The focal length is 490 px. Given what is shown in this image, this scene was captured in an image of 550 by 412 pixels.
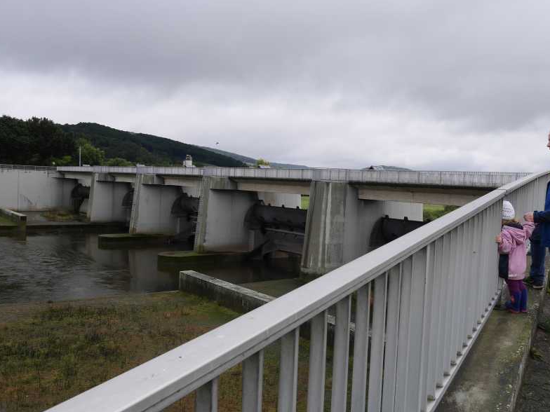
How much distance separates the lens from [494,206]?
4.01 metres

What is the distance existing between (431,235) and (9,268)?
28862mm

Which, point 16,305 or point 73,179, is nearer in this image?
point 16,305

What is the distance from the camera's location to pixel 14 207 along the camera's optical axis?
172 feet

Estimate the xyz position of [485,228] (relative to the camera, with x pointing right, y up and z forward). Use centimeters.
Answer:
(162, -18, 370)

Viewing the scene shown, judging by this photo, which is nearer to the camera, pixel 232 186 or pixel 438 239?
pixel 438 239

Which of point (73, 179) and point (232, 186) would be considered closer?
point (232, 186)

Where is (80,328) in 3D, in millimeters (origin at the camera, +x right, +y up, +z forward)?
(-5521, -3482, 14247)

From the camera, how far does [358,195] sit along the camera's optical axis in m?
25.4

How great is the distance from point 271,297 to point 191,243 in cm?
2317

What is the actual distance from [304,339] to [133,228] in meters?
29.2

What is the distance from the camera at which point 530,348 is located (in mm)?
3983

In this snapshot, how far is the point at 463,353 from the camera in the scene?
326 cm

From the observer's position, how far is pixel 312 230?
25223 millimetres

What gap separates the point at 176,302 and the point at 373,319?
1655 cm

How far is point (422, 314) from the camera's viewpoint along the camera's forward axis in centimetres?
232

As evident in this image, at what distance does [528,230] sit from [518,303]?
784 mm

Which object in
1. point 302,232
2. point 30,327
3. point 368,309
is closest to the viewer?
point 368,309

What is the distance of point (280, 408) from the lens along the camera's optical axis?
1382 millimetres

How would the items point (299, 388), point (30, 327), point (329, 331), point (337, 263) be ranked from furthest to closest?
point (337, 263) > point (30, 327) > point (329, 331) > point (299, 388)

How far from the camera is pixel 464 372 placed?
10.6 feet

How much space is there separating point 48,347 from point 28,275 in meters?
14.6

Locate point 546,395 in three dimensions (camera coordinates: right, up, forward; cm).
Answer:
(190, -133, 336)
